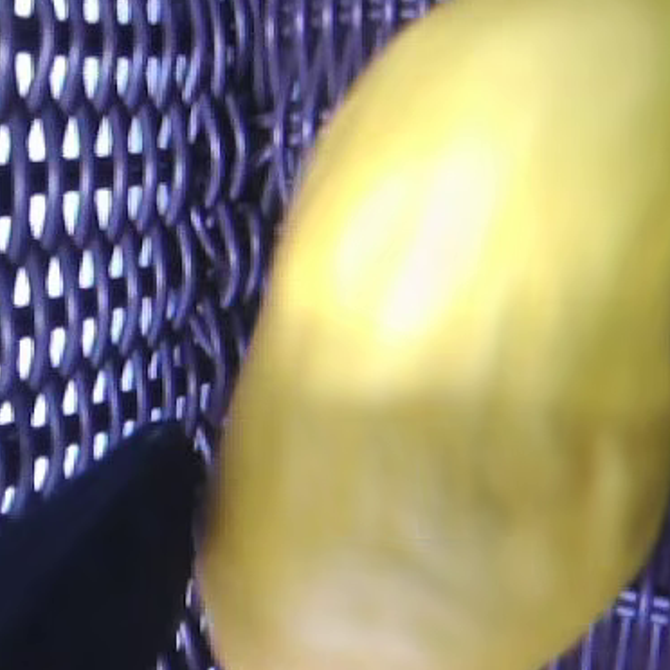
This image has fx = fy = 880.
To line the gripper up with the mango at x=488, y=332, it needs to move 6 mm right.
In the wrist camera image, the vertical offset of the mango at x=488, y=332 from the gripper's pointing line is 28 mm up.
